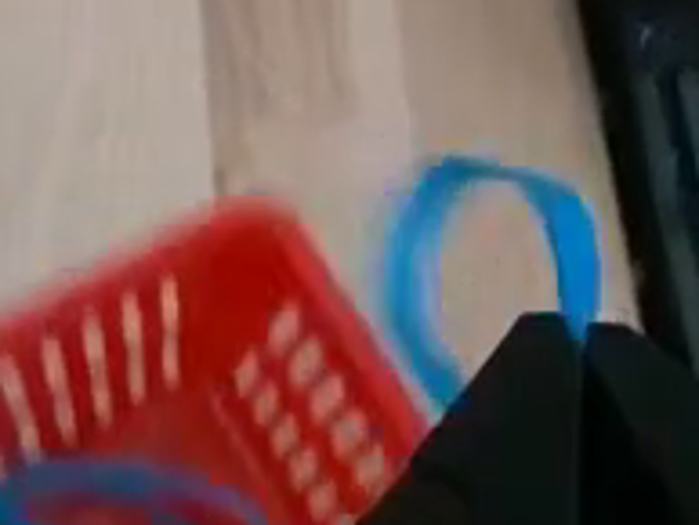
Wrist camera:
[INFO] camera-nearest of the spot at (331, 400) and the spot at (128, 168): spot at (331, 400)
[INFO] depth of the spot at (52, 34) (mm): 266
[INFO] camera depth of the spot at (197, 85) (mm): 271
